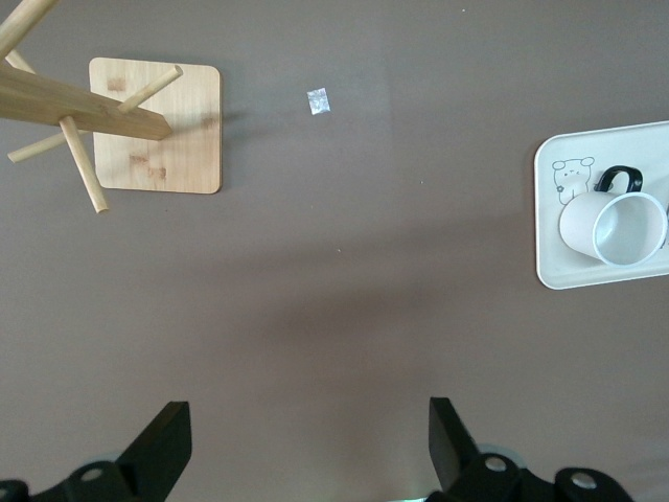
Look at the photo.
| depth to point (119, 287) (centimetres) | 57 |
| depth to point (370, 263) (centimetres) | 58 |
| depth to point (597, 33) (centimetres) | 52 |
